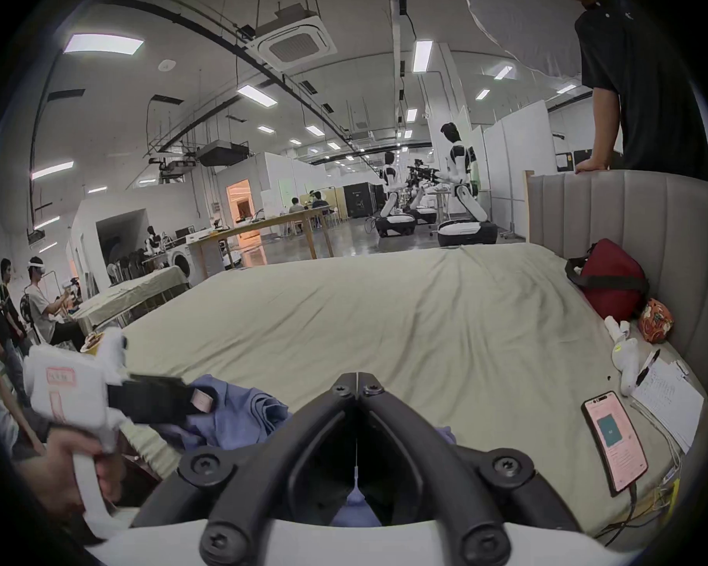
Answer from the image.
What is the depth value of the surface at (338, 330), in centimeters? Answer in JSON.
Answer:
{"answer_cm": 50.2}
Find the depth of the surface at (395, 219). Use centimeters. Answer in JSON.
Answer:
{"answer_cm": 370.7}
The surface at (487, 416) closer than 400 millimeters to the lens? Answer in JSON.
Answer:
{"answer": true}
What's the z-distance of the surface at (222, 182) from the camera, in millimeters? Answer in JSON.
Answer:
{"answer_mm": 6691}
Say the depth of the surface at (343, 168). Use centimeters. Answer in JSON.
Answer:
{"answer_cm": 765.3}
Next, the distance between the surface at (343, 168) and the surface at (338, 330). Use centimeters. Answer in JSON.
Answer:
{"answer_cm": 843.2}
